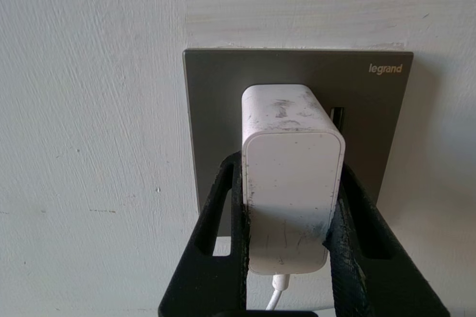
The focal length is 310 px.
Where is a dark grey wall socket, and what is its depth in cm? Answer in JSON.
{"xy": [217, 96], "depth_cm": 12.5}
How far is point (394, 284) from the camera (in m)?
0.07
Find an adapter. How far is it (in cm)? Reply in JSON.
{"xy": [292, 191], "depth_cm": 9.8}
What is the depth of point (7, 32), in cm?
11.8
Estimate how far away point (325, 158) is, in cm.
9.2
